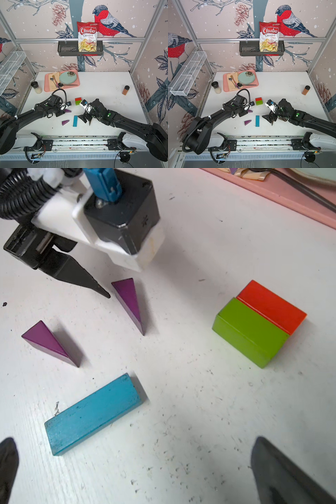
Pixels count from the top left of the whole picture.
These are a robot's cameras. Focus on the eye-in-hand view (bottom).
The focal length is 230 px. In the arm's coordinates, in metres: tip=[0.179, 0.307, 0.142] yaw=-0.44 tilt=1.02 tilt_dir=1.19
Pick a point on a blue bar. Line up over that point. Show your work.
Blue bar: pixel (92, 414)
Going straight down, the gripper lands at: (150, 462)
Offset right in the picture ≈ -0.052 m
Offset up in the picture ≈ 0.035 m
Picture right, in the arm's axes = (cos(yaw), sin(yaw)) = (cos(-0.44), sin(-0.44)) = (0.905, -0.426)
Picture up, in the arm's axes = (-sin(yaw), cos(yaw)) = (0.426, 0.905)
Move = offset right × picture right + offset up × picture up = -0.052 × (0.905, -0.426) + 0.035 × (0.426, 0.905) = (-0.032, 0.054) m
New position = tip + move = (0.179, 0.307) + (-0.032, 0.054) = (0.147, 0.361) m
Distance to move = √((-0.032)² + 0.054²) = 0.063 m
Lined up already (within 0.02 m)? 0.063 ≥ 0.02, so no
